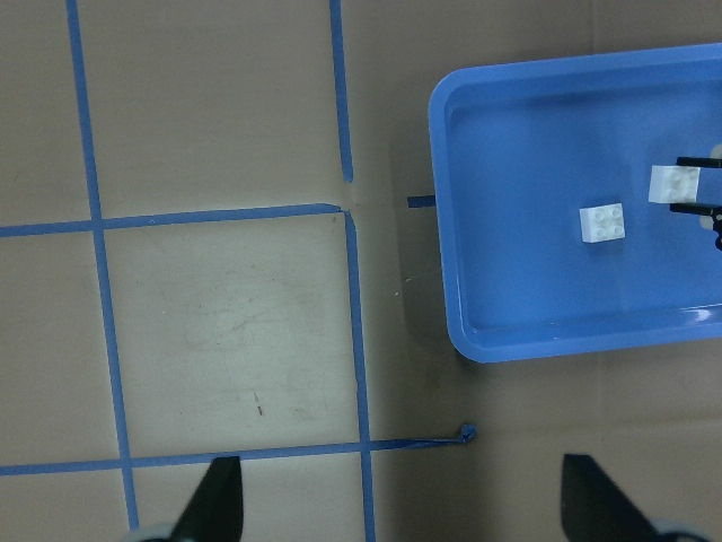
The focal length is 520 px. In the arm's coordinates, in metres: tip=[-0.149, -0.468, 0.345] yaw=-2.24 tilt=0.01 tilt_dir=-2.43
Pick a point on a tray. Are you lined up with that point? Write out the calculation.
Tray: at (543, 140)
Spot straight below the gripper: (373, 293)
Error right in the picture: about 0.163 m
Error up in the picture: about 0.144 m
Picture right, in the arm's axes = (cos(yaw), sin(yaw)) = (cos(-2.24), sin(-2.24)) = (-0.620, -0.784)
Picture up, in the arm's axes = (-sin(yaw), cos(yaw)) = (0.784, -0.620)
Move = error right * picture right + error up * picture up = 0.163 * (-0.620, -0.784) + 0.144 * (0.784, -0.620) = (0.012, -0.217) m
Target = tip + move = (-0.149, -0.468) + (0.012, -0.217) = (-0.137, -0.685) m
Length of the move = sqrt(0.012^2 + (-0.217)^2) = 0.217 m
Lined up (within 0.02 m)? 0.217 >= 0.02, so no
